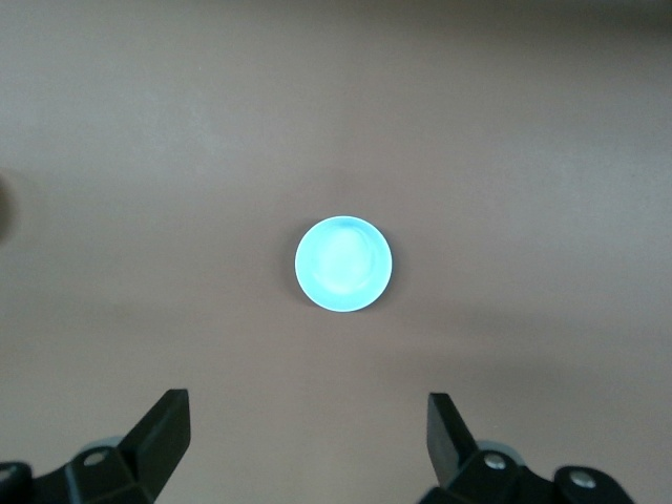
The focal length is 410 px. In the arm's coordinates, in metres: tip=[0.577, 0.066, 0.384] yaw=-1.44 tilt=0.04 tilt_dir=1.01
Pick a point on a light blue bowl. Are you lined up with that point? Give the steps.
Light blue bowl: pixel (343, 256)
Going straight down, the gripper lands at: (337, 272)
Offset right in the picture ≈ 0.009 m
Offset up in the picture ≈ 0.021 m
Picture right, in the arm's axes = (cos(yaw), sin(yaw)) = (cos(-1.44), sin(-1.44)) = (0.130, -0.991)
Picture up, in the arm's axes = (-sin(yaw), cos(yaw)) = (0.991, 0.130)
Move = offset right × picture right + offset up × picture up = 0.009 × (0.130, -0.991) + 0.021 × (0.991, 0.130) = (0.022, -0.006) m
Target = tip + move = (0.577, 0.066) + (0.022, -0.006) = (0.599, 0.060) m
Length of the move = √(0.022² + (-0.006)²) = 0.023 m
Lined up (within 0.02 m)? 0.023 ≥ 0.02, so no
